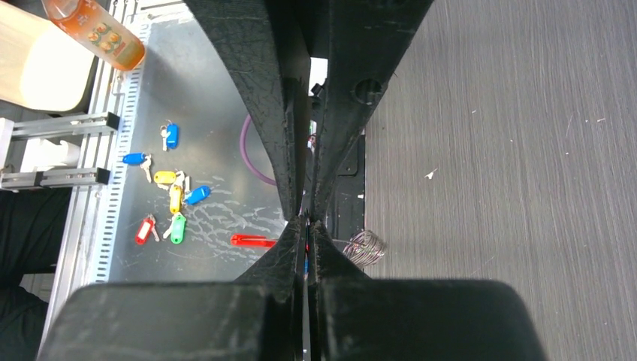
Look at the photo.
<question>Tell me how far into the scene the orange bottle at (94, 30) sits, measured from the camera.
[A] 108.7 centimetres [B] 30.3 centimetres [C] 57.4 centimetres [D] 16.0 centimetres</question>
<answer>C</answer>
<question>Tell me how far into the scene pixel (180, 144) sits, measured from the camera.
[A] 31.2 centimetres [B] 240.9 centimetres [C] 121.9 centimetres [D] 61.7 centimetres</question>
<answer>D</answer>
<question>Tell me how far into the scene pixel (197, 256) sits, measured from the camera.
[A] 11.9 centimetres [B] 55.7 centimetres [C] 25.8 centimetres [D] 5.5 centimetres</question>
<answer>B</answer>
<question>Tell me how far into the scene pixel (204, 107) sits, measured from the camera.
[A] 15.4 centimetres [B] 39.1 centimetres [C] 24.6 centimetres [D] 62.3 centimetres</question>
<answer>D</answer>
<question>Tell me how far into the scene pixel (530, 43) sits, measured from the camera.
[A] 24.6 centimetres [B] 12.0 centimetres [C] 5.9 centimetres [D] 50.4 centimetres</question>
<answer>D</answer>
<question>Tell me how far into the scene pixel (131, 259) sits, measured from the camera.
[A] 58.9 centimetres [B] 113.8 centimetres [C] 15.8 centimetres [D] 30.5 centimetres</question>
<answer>A</answer>
